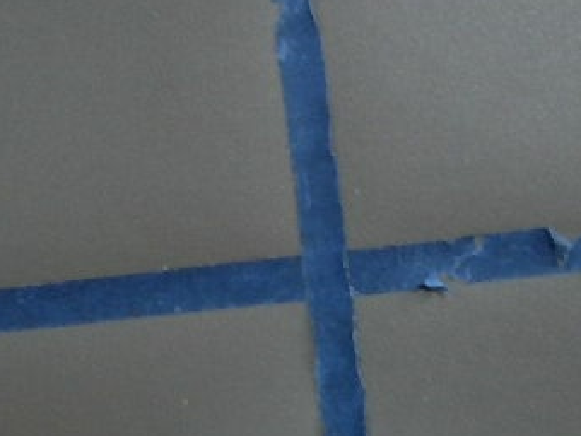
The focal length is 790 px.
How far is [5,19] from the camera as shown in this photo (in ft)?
0.60

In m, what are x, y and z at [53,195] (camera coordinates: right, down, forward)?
(-0.054, -0.005, 0.178)

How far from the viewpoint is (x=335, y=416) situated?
168 mm

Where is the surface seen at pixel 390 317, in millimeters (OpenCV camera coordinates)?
(21, 21, 169)

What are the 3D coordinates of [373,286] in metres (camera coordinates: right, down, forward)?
(0.018, 0.015, 0.170)

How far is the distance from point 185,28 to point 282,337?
0.07m

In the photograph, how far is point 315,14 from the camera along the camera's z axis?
17.7 centimetres

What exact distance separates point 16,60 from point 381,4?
85mm

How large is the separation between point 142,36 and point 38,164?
0.124 feet

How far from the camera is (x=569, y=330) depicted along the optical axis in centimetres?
16.5

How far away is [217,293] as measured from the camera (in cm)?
17.3

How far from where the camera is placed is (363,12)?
0.576ft

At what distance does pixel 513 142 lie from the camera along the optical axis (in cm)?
17.0

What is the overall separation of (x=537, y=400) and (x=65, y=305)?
0.339 ft

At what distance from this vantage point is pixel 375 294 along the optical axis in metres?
0.17

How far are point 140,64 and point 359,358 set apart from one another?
82mm

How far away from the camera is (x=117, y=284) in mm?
175

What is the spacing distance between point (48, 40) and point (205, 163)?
0.157ft
